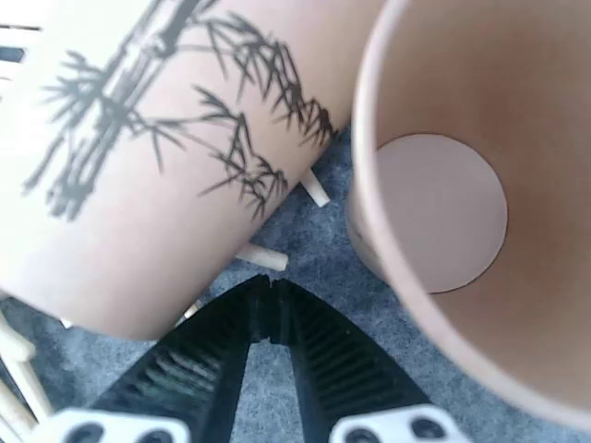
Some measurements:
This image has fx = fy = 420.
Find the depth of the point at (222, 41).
I'd estimate 2.7 inches.
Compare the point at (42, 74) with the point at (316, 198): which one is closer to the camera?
Should be the point at (42, 74).
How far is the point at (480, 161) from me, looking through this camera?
It's 5.3 inches away.
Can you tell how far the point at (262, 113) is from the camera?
Depth: 2.9 inches.
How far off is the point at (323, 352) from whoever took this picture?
Approximately 3.8 inches.
